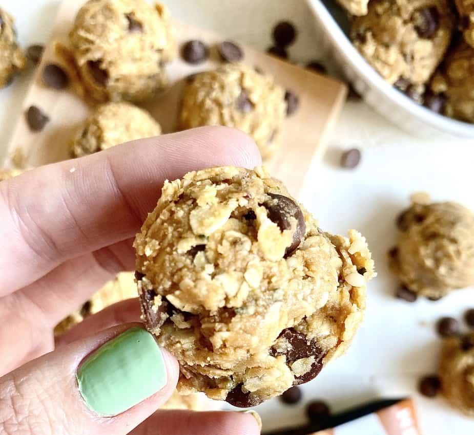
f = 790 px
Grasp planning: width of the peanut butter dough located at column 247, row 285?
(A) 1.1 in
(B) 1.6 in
(B)
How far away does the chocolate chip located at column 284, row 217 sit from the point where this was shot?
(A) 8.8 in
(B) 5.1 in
(B)
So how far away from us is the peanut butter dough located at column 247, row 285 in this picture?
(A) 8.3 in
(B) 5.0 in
(B)
